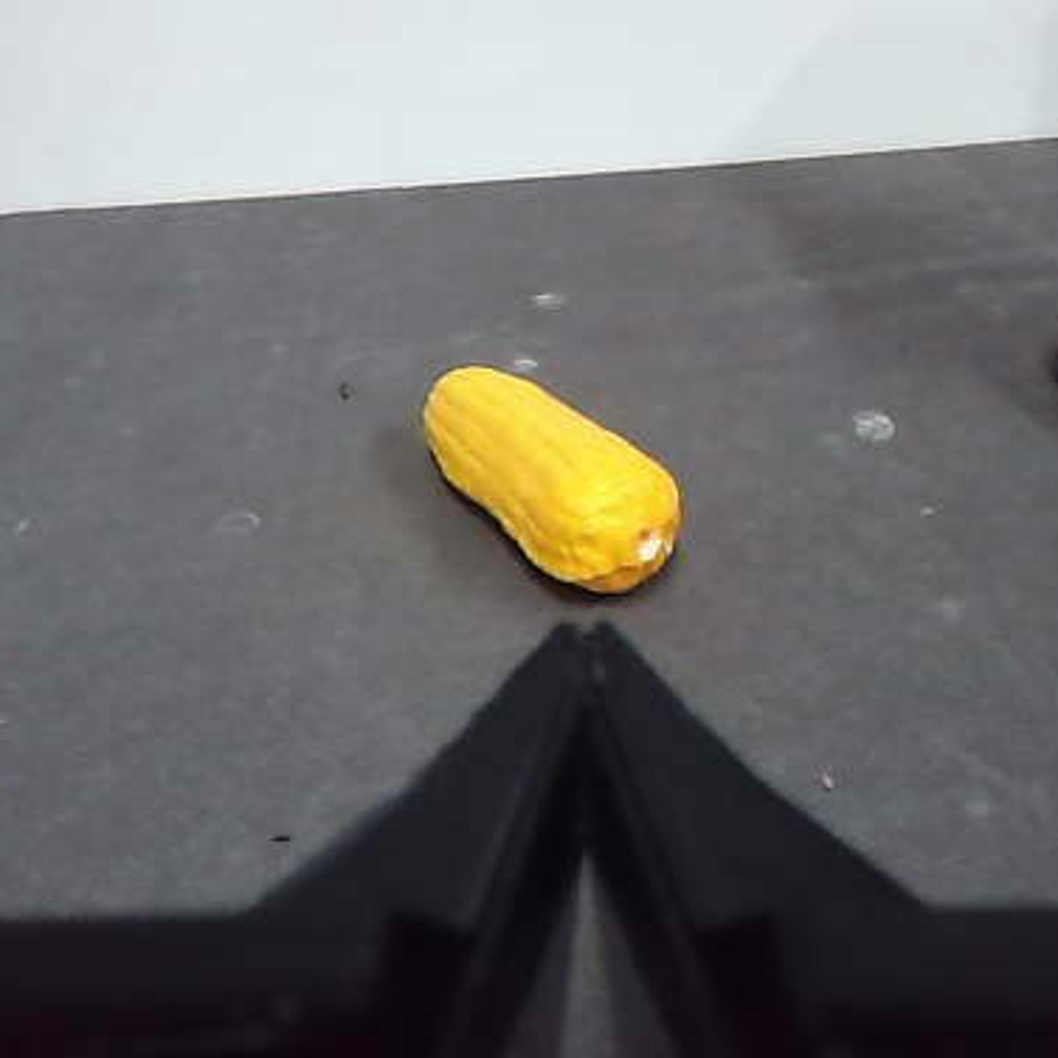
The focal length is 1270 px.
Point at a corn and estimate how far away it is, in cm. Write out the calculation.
Location: (550, 476)
Opposite edges: (510, 537), (585, 418)
Apparent size = sqrt((585 - 510)^2 + (537 - 418)^2) = 141 px
Actual size: about 4.5 cm
Depth = focal length * actual size / apparent size = 1270 * 4.5 / 141 = 40.5 cm
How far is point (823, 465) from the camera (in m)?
0.45
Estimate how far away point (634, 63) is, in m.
0.74
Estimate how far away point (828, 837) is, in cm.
8.6
